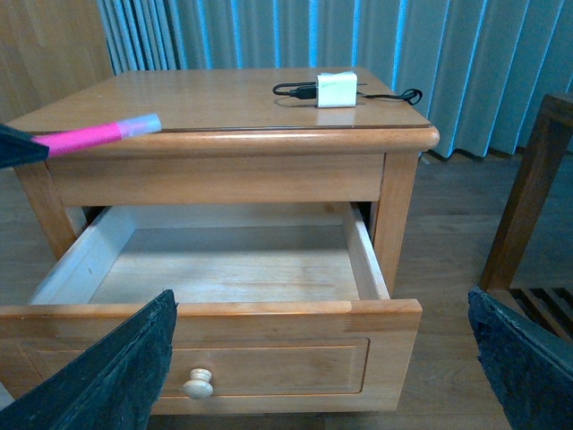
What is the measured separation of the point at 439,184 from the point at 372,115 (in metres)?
1.063

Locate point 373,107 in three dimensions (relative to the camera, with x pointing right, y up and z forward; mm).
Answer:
(107, 140, 442)

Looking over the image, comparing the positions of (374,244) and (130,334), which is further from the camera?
(374,244)

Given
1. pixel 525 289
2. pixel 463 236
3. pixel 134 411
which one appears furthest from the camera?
pixel 463 236

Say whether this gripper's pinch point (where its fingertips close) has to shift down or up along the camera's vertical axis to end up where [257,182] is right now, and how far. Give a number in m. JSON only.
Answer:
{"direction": "up", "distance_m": 0.064}

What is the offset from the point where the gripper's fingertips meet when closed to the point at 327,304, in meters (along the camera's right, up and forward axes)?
(0.024, -0.044, 0.181)

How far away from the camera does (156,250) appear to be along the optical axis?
0.526m

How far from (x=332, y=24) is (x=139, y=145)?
3.909 feet

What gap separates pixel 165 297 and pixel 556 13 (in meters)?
1.677

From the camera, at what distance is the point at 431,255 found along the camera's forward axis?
0.977m

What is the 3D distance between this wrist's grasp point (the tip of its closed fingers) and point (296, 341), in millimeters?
206

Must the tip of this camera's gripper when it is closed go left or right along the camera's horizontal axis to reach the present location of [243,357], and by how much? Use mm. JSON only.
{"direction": "left", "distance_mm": 45}

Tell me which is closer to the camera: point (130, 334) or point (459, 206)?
point (130, 334)

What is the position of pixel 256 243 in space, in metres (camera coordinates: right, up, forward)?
(-0.046, -0.036, 0.534)

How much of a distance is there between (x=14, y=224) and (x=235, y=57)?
0.963 m

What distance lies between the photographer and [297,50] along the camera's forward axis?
135.2cm

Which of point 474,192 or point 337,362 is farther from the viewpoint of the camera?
point 474,192

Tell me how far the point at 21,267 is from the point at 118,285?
72.5cm

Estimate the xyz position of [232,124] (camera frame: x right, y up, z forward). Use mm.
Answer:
(-59, 101, 381)

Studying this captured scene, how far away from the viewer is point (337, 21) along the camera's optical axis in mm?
1304

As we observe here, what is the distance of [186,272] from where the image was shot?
19.04 inches

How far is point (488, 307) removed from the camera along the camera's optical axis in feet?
0.293

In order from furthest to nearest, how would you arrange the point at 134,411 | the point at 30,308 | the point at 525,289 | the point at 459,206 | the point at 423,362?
the point at 459,206 → the point at 525,289 → the point at 423,362 → the point at 30,308 → the point at 134,411

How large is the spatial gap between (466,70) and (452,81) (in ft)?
0.227

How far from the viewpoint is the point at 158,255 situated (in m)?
0.516

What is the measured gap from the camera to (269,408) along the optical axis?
341 millimetres

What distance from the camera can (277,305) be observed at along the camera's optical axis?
282mm
